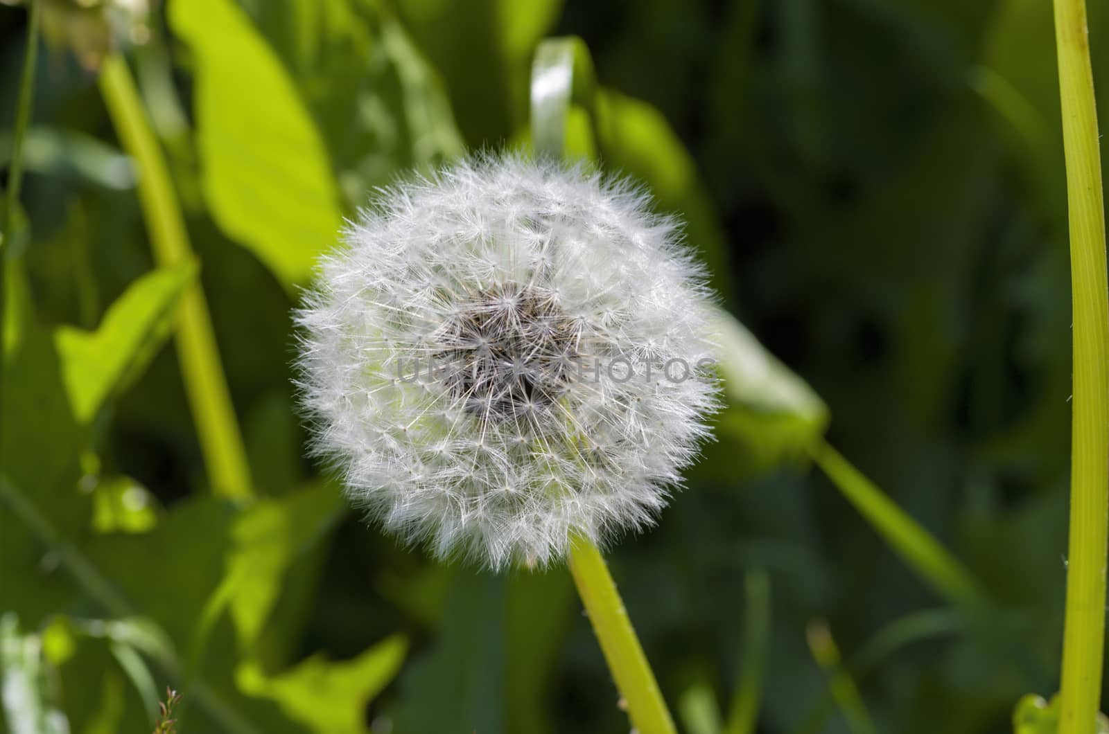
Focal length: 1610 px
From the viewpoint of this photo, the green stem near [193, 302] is 0.233 meters away.
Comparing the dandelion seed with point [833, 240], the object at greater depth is point [833, 240].
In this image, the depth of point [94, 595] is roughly 0.212 meters.
